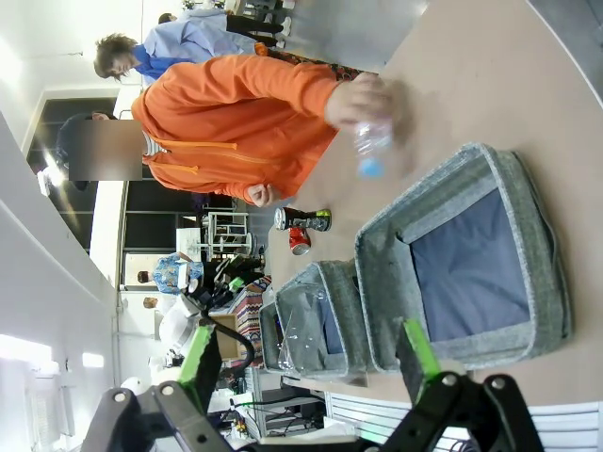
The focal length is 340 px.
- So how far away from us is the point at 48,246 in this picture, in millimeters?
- roughly 2678 mm
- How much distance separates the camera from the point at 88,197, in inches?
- roughly 189.7 in
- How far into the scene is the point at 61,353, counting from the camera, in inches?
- roughly 105.0 in
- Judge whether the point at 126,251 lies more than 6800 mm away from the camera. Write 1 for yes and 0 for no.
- 0
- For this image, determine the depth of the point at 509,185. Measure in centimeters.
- roughly 27.3 cm
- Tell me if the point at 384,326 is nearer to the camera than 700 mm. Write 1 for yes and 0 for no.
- 1
